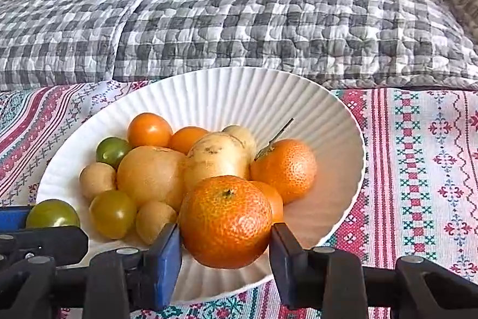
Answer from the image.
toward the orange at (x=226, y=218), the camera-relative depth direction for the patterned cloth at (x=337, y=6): closer
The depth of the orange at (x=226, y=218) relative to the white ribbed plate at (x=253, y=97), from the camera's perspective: closer.
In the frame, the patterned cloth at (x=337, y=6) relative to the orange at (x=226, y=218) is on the right.
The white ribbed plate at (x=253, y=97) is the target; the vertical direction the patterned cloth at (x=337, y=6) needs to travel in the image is down.
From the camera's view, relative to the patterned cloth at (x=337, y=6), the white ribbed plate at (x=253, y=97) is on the left.
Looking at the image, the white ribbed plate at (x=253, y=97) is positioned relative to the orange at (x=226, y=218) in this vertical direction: up.
